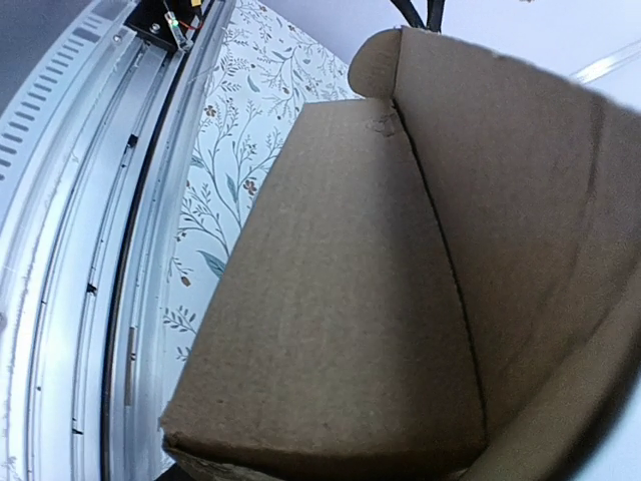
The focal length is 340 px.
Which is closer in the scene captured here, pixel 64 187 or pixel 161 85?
pixel 64 187

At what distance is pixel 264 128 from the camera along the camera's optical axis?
374 millimetres

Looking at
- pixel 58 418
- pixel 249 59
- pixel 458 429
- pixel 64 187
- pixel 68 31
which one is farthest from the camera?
pixel 249 59

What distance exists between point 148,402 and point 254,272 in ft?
0.605

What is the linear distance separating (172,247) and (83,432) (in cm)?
15.2

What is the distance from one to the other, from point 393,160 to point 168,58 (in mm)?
311

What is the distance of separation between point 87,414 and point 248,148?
0.283 m

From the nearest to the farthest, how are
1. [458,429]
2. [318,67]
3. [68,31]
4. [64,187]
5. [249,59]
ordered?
[458,429] < [64,187] < [68,31] < [249,59] < [318,67]

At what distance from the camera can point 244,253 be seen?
8.4cm

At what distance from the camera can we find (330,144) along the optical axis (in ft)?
0.428

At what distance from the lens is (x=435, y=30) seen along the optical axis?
0.784 feet

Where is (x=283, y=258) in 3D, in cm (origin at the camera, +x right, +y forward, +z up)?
(-0.9, 8.2, -0.5)

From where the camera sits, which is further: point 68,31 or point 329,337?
point 68,31

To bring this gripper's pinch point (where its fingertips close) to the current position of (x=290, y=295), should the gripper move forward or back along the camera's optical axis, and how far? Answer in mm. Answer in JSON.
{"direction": "back", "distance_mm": 20}

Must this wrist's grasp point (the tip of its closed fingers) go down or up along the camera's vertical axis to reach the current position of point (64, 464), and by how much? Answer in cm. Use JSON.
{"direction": "down", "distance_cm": 8.3}

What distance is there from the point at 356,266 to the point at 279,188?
4.1 cm

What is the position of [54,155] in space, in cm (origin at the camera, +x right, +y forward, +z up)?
(-19.6, 19.3, 6.1)

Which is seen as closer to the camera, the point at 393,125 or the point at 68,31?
the point at 393,125

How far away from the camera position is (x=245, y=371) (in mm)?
59

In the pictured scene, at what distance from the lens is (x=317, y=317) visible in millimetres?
69

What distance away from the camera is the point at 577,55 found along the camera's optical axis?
1.960ft

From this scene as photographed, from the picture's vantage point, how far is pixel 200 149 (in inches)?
11.79

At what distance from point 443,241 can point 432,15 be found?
24.5 centimetres

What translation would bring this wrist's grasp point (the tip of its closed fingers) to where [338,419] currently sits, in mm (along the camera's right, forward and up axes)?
(1, -41, 22)

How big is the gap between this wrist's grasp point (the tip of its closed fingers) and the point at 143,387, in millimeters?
165

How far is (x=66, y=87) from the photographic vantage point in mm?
210

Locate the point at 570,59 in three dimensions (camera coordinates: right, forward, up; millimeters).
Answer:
(619, 613, 445)
